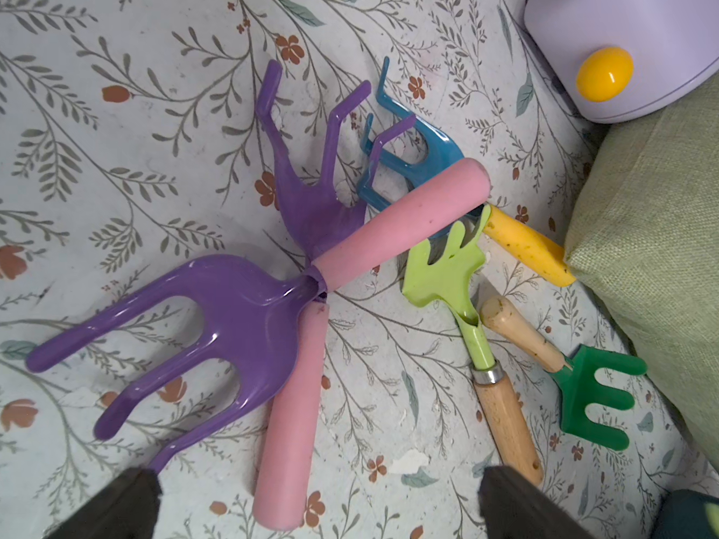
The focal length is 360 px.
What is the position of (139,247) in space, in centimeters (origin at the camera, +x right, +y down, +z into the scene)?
(-9.8, -0.9, 15.3)

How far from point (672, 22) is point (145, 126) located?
0.311 meters

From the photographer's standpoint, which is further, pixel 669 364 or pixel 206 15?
pixel 669 364

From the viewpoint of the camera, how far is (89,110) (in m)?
0.146

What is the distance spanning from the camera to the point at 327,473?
0.195 meters

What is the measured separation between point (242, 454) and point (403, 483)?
0.105 m

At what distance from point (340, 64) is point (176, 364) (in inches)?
6.92

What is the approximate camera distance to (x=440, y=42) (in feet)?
0.835

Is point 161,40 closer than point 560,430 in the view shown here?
Yes

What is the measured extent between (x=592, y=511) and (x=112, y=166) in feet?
1.392

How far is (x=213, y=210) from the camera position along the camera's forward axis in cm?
17.0

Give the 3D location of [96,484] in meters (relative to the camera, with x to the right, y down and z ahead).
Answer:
(-0.111, 0.085, 0.139)

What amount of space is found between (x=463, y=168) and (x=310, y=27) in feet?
0.370

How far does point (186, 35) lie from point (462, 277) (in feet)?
0.653

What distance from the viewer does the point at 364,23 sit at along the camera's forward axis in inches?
8.75

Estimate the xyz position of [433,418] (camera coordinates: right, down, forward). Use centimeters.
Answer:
(4.6, 9.1, 23.6)

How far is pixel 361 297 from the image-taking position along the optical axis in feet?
0.696

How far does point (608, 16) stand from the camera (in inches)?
9.91

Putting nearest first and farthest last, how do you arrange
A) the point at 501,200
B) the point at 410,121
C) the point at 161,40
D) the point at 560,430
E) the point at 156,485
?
1. the point at 156,485
2. the point at 161,40
3. the point at 410,121
4. the point at 501,200
5. the point at 560,430

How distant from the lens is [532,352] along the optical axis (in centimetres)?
26.2

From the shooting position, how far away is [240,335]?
15.5 centimetres

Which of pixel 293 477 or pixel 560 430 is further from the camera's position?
pixel 560 430

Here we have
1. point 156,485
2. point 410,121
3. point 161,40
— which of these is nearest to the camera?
point 156,485
